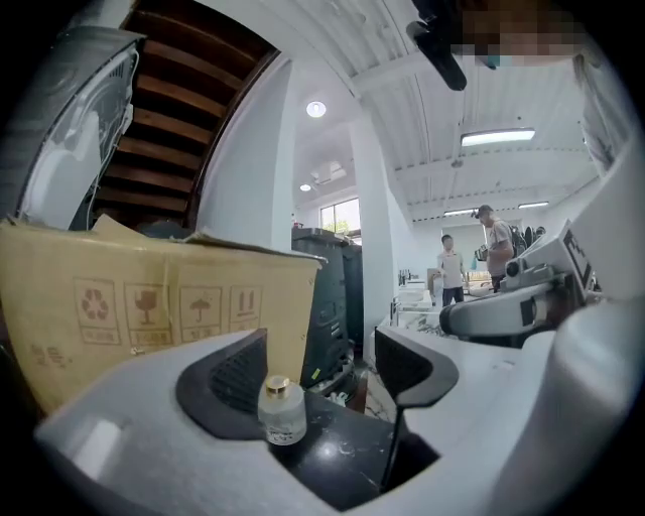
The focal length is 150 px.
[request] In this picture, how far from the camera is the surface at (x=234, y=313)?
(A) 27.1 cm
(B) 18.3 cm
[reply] (B)
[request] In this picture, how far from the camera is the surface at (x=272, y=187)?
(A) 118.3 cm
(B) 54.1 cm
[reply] (B)
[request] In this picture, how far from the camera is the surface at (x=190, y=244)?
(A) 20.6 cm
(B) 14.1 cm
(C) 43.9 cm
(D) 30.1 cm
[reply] (B)
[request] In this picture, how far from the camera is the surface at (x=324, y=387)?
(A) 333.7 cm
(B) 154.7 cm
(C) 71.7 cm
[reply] (C)
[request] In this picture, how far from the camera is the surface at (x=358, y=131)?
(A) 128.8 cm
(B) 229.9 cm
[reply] (A)
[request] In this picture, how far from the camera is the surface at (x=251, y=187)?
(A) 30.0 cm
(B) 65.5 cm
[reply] (B)
